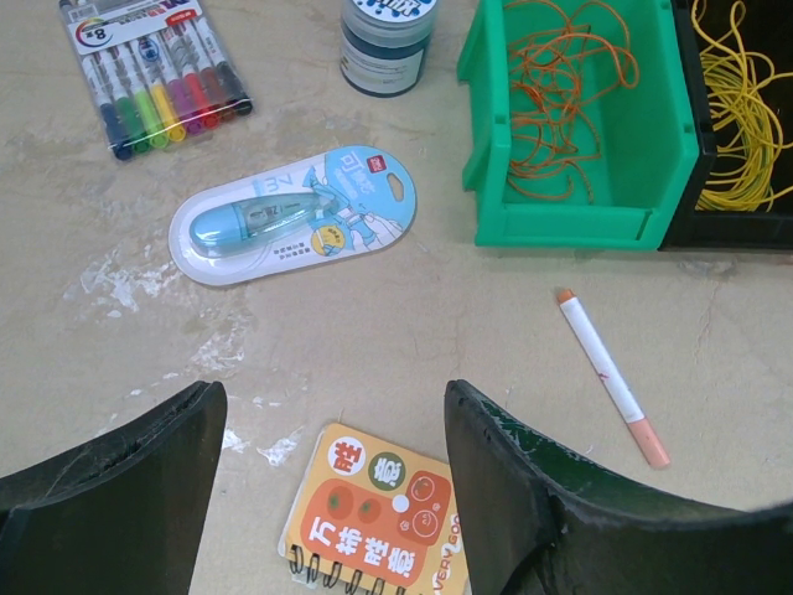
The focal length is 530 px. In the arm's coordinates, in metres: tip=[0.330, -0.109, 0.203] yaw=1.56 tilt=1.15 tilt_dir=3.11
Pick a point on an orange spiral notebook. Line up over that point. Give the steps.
Orange spiral notebook: at (373, 538)
Where the gripper would land: (329, 439)
Error right in the picture ~ 0.026 m
Error up in the picture ~ -0.055 m
Picture right, in the arm's axes = (cos(yaw), sin(yaw)) = (cos(1.56), sin(1.56)) = (0.011, 1.000)
Picture up, in the arm's axes = (-sin(yaw), cos(yaw)) = (-1.000, 0.011)
Move = error right * picture right + error up * picture up = 0.026 * (0.011, 1.000) + (-0.055) * (-1.000, 0.011) = (0.055, 0.025) m
Target = tip + move = (0.330, -0.109) + (0.055, 0.025) = (0.385, -0.084) m
Distance to move = sqrt(0.055**2 + 0.025**2) = 0.060 m
Lined up to begin with (within 0.02 m)? 0.060 >= 0.02, so no
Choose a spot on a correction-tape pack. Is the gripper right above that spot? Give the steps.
Correction-tape pack: at (319, 211)
Where the gripper would land: (329, 439)
Error right in the picture ~ -0.011 m
Error up in the picture ~ 0.146 m
Picture right, in the arm's axes = (cos(yaw), sin(yaw)) = (cos(1.56), sin(1.56)) = (0.011, 1.000)
Picture up, in the arm's axes = (-sin(yaw), cos(yaw)) = (-1.000, 0.011)
Move = error right * picture right + error up * picture up = -0.011 * (0.011, 1.000) + 0.146 * (-1.000, 0.011) = (-0.146, -0.009) m
Target = tip + move = (0.330, -0.109) + (-0.146, -0.009) = (0.184, -0.118) m
Distance to move = sqrt((-0.146)**2 + (-0.009)**2) = 0.146 m
Lined up (within 0.02 m)? 0.146 >= 0.02, so no
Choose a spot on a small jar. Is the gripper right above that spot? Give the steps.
Small jar: at (387, 25)
Where the gripper would land: (329, 439)
Error right in the picture ~ 0.030 m
Error up in the picture ~ 0.245 m
Picture right, in the arm's axes = (cos(yaw), sin(yaw)) = (cos(1.56), sin(1.56)) = (0.011, 1.000)
Picture up, in the arm's axes = (-sin(yaw), cos(yaw)) = (-1.000, 0.011)
Move = error right * picture right + error up * picture up = 0.030 * (0.011, 1.000) + 0.245 * (-1.000, 0.011) = (-0.245, 0.033) m
Target = tip + move = (0.330, -0.109) + (-0.245, 0.033) = (0.085, -0.076) m
Distance to move = sqrt((-0.245)**2 + 0.033**2) = 0.247 m
Lined up (within 0.02 m)? 0.247 >= 0.02, so no
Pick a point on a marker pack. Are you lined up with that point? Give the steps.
Marker pack: at (165, 86)
Where the gripper would land: (329, 439)
Error right in the picture ~ -0.121 m
Error up in the picture ~ 0.238 m
Picture right, in the arm's axes = (cos(yaw), sin(yaw)) = (cos(1.56), sin(1.56)) = (0.011, 1.000)
Picture up, in the arm's axes = (-sin(yaw), cos(yaw)) = (-1.000, 0.011)
Move = error right * picture right + error up * picture up = -0.121 * (0.011, 1.000) + 0.238 * (-1.000, 0.011) = (-0.239, -0.118) m
Target = tip + move = (0.330, -0.109) + (-0.239, -0.118) = (0.091, -0.227) m
Distance to move = sqrt((-0.239)**2 + (-0.118)**2) = 0.267 m
Lined up (within 0.02 m)? 0.267 >= 0.02, so no
